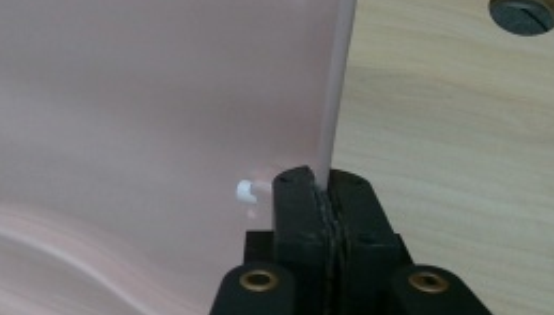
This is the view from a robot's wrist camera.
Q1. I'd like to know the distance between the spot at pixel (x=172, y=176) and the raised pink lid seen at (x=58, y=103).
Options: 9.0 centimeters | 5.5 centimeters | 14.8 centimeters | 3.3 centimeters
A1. 5.5 centimeters

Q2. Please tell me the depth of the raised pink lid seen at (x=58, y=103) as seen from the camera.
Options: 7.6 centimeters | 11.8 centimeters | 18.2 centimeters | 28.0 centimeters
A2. 18.2 centimeters

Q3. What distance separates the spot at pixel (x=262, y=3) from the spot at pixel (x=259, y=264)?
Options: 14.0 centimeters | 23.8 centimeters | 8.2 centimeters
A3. 8.2 centimeters

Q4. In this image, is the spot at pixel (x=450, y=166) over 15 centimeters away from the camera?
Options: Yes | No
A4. Yes

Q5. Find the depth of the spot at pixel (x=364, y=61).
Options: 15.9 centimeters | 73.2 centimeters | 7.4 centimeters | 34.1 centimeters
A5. 34.1 centimeters

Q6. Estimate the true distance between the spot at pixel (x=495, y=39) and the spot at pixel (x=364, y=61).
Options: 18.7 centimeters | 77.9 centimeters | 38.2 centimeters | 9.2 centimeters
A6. 9.2 centimeters

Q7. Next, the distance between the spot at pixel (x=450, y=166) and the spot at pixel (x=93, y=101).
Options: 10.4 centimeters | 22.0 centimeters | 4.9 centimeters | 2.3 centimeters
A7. 22.0 centimeters

